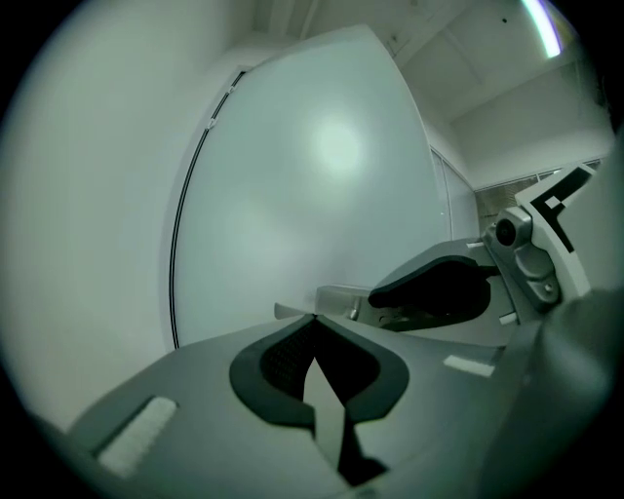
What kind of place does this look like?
It looks like an indoor room with plain pale walls and a light ceiling.
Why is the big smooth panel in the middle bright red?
It isn't red; it's a pale greenish white.
What is the distance between the camera and pixel x=214, y=326?
53 centimeters
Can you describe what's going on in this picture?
A wide, round-edged view looks past grey gripper parts with black pads toward a large, pale, glossy panel beside a plain wall. On the right is more grey hardware with a black pad, along with a white piece bearing a black pattern. A bright strip of light shines near the ceiling at the upper right.
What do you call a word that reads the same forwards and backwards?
A palindrome
Compare the depth of pixel x=432, y=147 and the point seen at x=322, y=196. Which is farther?
pixel x=432, y=147
